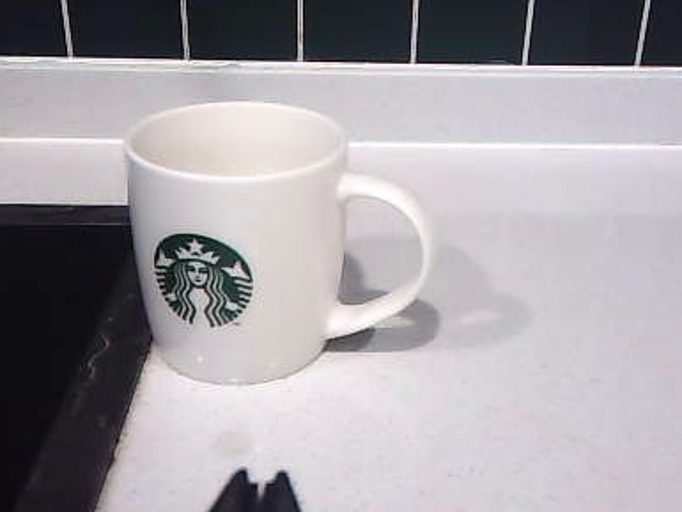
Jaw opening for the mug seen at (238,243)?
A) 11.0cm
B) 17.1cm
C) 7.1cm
A) 11.0cm
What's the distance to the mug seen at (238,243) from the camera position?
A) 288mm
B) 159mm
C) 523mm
A) 288mm
